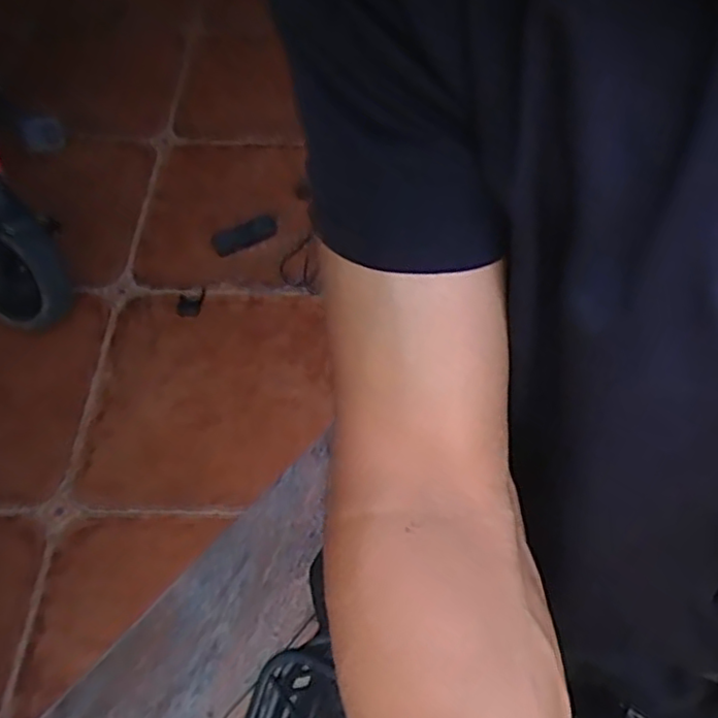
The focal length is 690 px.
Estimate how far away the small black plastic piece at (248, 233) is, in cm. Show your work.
Edges: (212, 247), (277, 222)
True size ≈ 15.0 cm
Apparent size = √((277 - 212)² + (247 - 222)²) = 70 px
Depth = focal length × true size / apparent size = 690 × 15.0 / 70 = 147.9 cm
